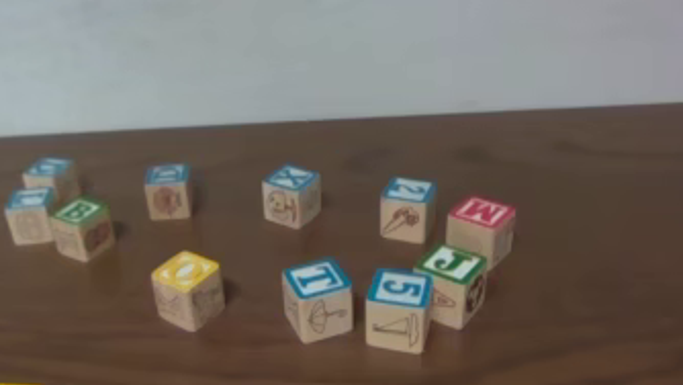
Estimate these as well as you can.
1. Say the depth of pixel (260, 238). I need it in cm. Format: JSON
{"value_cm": 45.4}
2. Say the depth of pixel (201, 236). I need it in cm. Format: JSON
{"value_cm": 45.4}
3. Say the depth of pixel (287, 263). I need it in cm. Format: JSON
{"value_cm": 42.6}
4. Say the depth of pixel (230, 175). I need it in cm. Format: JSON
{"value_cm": 53.5}
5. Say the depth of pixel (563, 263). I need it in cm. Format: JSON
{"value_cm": 42.4}
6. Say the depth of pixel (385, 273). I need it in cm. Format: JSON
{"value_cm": 36.3}
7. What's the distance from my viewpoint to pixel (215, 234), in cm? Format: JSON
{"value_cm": 45.7}
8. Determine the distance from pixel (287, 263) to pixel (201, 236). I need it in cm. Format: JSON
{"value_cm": 7.0}
